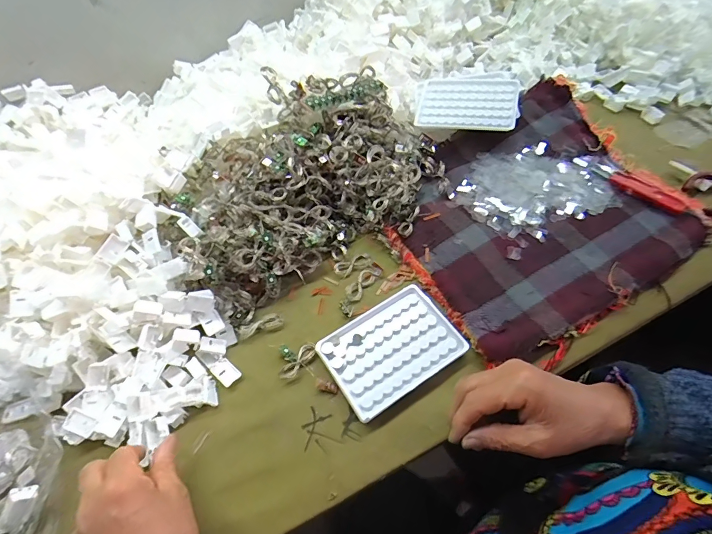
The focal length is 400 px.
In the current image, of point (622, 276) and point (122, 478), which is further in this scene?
point (622, 276)

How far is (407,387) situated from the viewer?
1.265 ft

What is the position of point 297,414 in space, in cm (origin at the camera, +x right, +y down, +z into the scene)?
(-5.8, 14.5, 39.0)

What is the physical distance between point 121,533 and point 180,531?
3.8 centimetres

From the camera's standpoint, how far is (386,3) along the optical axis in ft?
2.10

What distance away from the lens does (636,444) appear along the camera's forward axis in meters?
0.31

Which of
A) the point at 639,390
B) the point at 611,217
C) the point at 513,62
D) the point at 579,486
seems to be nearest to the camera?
the point at 639,390

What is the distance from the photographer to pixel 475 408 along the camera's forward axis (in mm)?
312

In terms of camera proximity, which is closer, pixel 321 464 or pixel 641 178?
pixel 321 464

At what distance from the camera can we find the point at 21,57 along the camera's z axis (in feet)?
1.78

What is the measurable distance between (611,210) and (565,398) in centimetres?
28.7

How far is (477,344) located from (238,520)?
0.893 ft

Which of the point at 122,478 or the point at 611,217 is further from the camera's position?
the point at 611,217

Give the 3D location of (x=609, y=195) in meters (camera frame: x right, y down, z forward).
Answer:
(0.312, -0.088, 0.486)

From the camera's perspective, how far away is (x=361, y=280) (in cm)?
46.0

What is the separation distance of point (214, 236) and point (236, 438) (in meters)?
0.20

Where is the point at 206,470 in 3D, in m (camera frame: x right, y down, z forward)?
(-0.138, 0.188, 0.366)

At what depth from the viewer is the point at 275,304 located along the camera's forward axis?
45.9 centimetres

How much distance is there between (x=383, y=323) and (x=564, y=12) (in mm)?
611

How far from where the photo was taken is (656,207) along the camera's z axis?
0.47m

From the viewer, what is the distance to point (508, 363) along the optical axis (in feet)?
1.07

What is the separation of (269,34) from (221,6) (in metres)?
0.08

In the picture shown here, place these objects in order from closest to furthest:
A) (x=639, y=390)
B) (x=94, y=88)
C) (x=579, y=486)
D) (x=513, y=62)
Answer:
1. (x=639, y=390)
2. (x=579, y=486)
3. (x=94, y=88)
4. (x=513, y=62)
